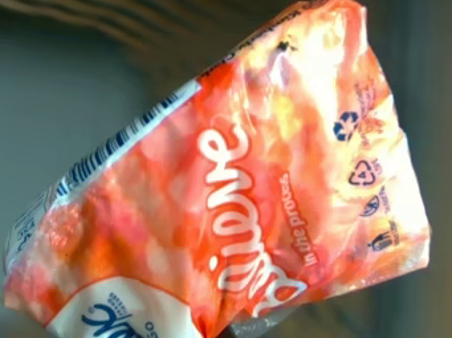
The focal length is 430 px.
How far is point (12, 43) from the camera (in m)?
0.313
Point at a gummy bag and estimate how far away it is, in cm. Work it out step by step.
Location: (239, 212)
Edges: (155, 107), (276, 308)
Size in the image = √((276 - 155)² + (308 - 107)²) = 235 px
Physical size ≈ 4.3 cm
Depth = focal length · physical size / size in the image = 430 · 4.3 / 235 = 7.9 cm
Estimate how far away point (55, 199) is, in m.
0.077
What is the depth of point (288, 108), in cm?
7.5
